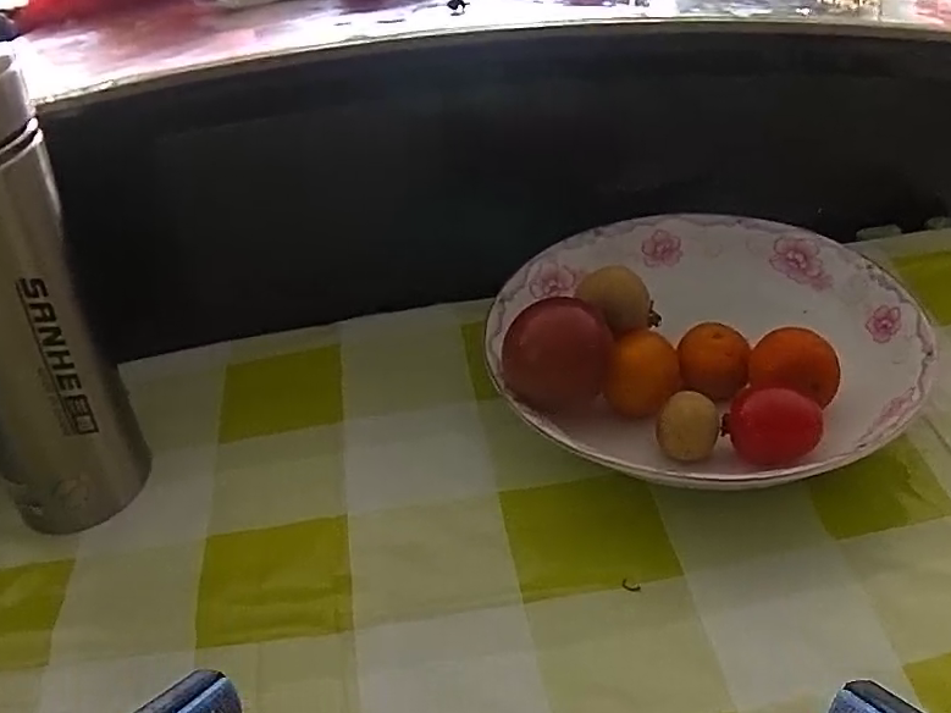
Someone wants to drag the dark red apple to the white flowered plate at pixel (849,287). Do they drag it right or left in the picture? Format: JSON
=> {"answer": "right"}
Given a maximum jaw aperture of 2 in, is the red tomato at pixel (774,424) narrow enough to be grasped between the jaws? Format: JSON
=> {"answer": true}
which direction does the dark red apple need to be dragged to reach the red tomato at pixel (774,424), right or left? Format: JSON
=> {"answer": "right"}
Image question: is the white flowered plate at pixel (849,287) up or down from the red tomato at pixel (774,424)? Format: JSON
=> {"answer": "up"}
